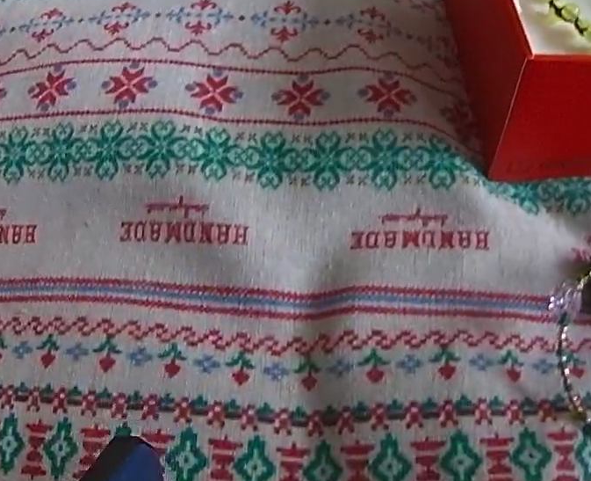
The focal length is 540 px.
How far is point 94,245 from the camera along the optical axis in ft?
0.647

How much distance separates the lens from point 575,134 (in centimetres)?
18.2

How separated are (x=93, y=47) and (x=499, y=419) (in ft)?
0.594

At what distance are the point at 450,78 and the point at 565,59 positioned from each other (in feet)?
0.223

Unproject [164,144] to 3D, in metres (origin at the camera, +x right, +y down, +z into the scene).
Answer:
(-0.042, -0.030, 0.200)

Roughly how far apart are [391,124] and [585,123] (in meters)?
0.060

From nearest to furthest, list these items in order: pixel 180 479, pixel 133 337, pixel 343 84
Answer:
pixel 180 479
pixel 133 337
pixel 343 84

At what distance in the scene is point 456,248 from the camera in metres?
0.188

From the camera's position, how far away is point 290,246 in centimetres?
19.4

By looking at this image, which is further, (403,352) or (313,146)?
(313,146)

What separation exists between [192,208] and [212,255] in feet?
0.051

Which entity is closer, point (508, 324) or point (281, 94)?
point (508, 324)

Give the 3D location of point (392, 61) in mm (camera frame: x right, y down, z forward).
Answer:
(32, -62, 215)

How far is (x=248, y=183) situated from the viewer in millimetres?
200

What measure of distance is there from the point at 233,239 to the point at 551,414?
0.104m

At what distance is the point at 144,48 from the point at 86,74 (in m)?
0.022

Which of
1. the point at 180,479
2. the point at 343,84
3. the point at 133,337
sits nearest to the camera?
the point at 180,479

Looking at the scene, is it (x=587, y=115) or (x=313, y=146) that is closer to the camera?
(x=587, y=115)

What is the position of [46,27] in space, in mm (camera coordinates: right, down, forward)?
(-98, -79, 225)

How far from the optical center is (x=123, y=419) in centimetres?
17.2

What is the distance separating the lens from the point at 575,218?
197 mm

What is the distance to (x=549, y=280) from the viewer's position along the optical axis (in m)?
0.186

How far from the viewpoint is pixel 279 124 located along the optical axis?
0.208m
